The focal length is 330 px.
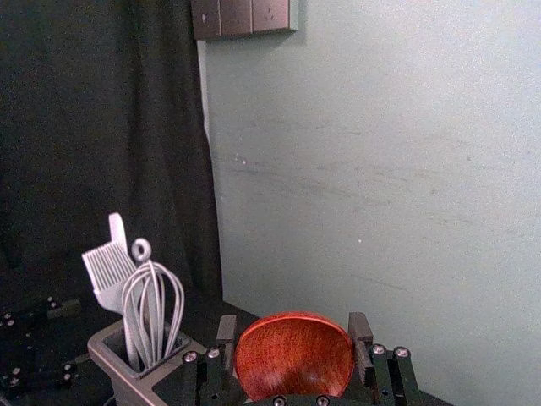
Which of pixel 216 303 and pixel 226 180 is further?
pixel 226 180

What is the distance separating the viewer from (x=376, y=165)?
67.3 cm

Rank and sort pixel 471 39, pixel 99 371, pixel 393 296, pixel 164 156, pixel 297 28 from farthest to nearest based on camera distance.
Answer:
pixel 164 156, pixel 393 296, pixel 297 28, pixel 471 39, pixel 99 371

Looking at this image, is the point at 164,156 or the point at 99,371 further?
the point at 164,156

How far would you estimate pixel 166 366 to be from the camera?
0.844 feet

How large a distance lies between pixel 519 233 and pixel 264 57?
60.9 cm

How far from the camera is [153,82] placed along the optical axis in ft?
2.58

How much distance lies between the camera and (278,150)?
79.2 cm

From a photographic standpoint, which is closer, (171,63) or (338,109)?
(338,109)

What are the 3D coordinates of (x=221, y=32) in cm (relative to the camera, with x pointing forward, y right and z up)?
(73.6, -10.9, 38.1)

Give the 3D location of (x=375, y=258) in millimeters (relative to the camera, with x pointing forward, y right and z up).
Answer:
(735, 233, -121)

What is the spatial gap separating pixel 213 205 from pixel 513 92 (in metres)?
0.70

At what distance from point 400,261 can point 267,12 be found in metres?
0.58

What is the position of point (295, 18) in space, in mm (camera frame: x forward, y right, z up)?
(662, 51, 371)

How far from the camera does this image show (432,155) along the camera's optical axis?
0.61m

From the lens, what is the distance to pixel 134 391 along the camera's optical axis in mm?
237

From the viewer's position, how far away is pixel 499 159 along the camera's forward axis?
0.56m

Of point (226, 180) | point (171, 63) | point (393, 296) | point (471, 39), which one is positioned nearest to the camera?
point (471, 39)

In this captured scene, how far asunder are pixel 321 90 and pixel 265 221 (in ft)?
1.18

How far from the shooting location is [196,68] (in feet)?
2.70

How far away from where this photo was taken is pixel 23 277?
2.206ft

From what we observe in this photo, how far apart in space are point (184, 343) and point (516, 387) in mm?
712

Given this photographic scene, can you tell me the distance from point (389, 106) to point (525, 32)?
217 mm
